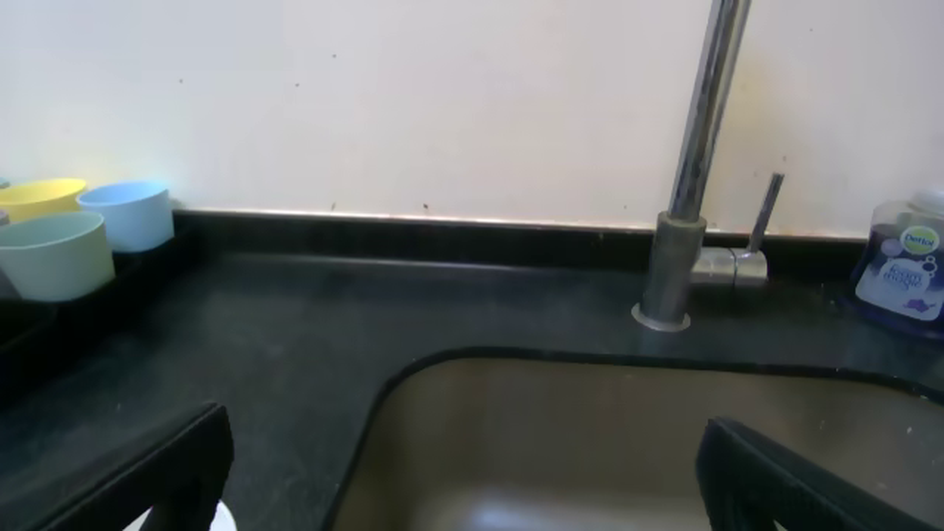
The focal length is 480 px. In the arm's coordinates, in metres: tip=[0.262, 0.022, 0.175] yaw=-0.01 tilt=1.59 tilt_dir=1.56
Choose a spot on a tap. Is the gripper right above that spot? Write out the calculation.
Tap: at (708, 148)
Going straight down, the gripper lands: below the picture
Offset right in the picture ≈ 0.171 m
Offset up in the picture ≈ 0.285 m
Picture right, in the arm's axes = (cos(yaw), sin(yaw)) = (cos(-0.01), sin(-0.01)) = (1.000, -0.010)
Picture up, in the arm's axes = (-sin(yaw), cos(yaw)) = (0.010, 1.000)
Move = offset right * picture right + offset up * picture up = 0.171 * (1.000, -0.010) + 0.285 * (0.010, 1.000) = (0.174, 0.283) m
New position = tip + move = (0.262, 0.022) + (0.174, 0.283) = (0.436, 0.305) m
Length of the move = sqrt(0.174^2 + 0.283^2) = 0.332 m
Lined up (within 0.02 m)? 0.332 >= 0.02, so no
